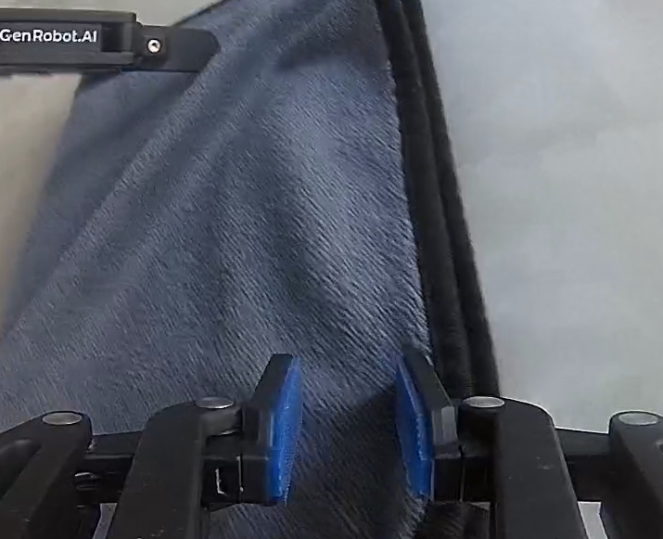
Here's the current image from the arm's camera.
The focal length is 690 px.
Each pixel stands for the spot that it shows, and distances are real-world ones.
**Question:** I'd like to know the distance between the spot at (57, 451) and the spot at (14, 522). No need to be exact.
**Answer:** 18mm

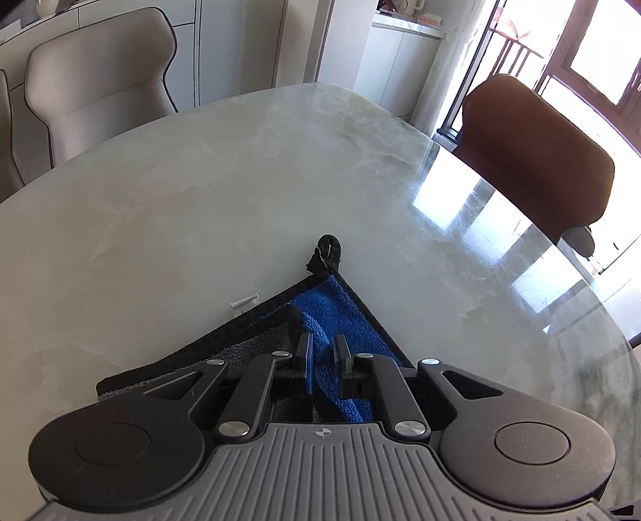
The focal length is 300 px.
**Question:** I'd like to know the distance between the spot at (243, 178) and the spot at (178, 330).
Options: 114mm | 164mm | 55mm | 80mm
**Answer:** 164mm

